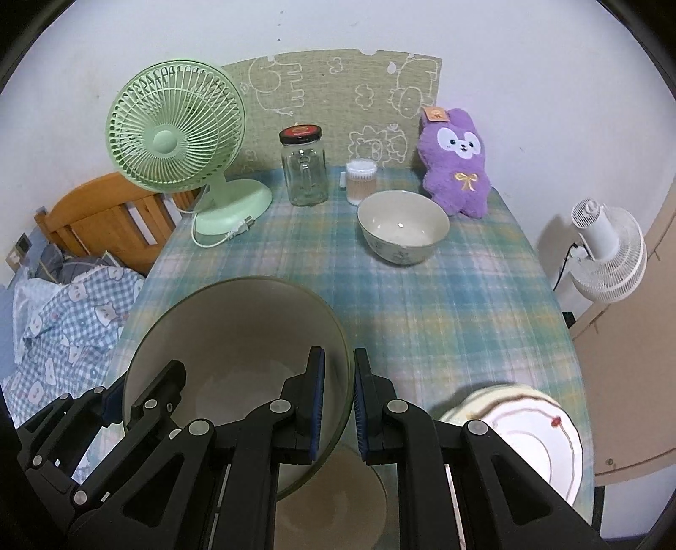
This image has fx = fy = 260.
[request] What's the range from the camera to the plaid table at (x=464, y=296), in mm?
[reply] approximately 337 millimetres
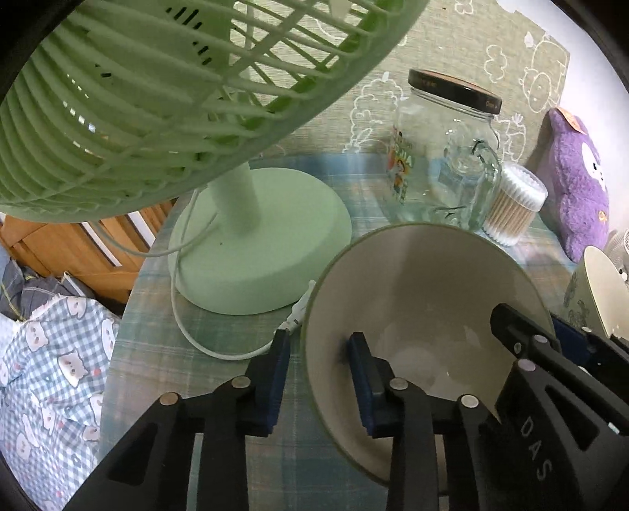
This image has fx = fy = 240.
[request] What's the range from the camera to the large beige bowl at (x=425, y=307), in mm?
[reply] approximately 139 millimetres
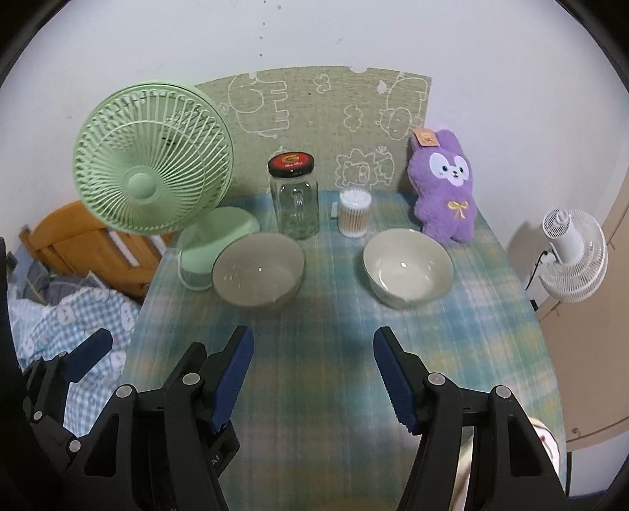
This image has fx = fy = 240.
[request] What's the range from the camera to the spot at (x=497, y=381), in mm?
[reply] approximately 245 millimetres
